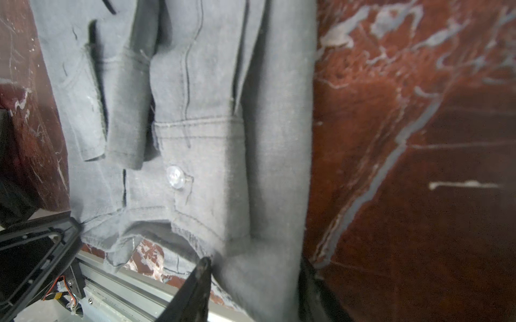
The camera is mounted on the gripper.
Q1. So is the cloth located at (209, 111) left of the fingers, or right of them?
A1. Left.

Q2. Measured only along the gripper's pointing direction, how far away from the fingertips is the cloth located at (209, 111), in mm? Roughly is fine. Say it as you would aloud.
A2. Eighteen millimetres.

